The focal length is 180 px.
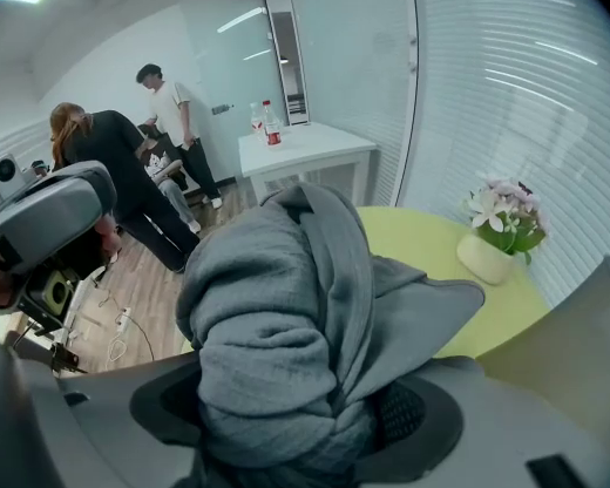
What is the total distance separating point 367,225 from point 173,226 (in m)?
1.289

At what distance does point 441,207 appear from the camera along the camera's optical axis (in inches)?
22.14

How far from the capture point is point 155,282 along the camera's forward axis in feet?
4.295

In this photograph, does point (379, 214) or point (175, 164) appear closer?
point (379, 214)

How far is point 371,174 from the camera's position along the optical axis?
0.897 metres

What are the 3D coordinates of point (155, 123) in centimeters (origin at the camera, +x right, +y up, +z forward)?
(-159.7, 139.4, 139.8)

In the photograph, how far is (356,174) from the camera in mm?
865

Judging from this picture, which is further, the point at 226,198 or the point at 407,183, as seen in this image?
the point at 226,198

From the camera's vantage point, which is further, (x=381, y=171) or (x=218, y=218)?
(x=218, y=218)

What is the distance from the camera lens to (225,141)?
1902 millimetres

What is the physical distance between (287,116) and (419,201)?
2.159 m

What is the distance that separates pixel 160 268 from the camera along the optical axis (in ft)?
4.679

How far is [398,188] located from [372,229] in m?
0.448

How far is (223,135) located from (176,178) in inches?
29.47

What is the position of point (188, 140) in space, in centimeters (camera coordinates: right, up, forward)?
(-111.6, 106.0, 143.3)

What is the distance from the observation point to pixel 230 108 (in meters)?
1.657

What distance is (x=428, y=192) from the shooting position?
0.604m

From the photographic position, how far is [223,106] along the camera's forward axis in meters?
1.605

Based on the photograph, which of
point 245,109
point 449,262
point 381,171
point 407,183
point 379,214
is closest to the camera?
point 449,262

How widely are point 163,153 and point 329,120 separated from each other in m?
1.717

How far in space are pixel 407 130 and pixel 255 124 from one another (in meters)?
0.663

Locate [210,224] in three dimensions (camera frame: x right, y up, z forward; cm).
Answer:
(-103.6, 23.1, 180.9)

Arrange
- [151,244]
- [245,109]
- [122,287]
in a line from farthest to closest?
[245,109] > [122,287] > [151,244]
